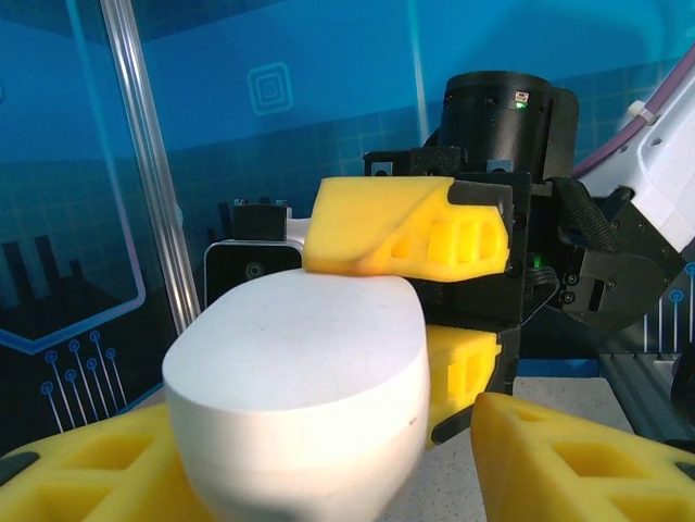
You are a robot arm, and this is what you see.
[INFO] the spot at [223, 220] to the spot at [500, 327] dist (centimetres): 72.1
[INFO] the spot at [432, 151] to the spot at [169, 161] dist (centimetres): 74.8
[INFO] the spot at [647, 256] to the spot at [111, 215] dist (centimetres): 75.2
